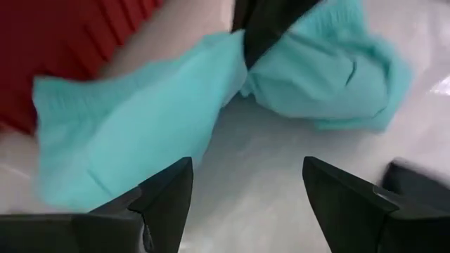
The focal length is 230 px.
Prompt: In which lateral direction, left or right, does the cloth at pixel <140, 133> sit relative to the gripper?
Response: Left.

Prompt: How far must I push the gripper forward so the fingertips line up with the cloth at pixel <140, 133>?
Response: 0.042 m.

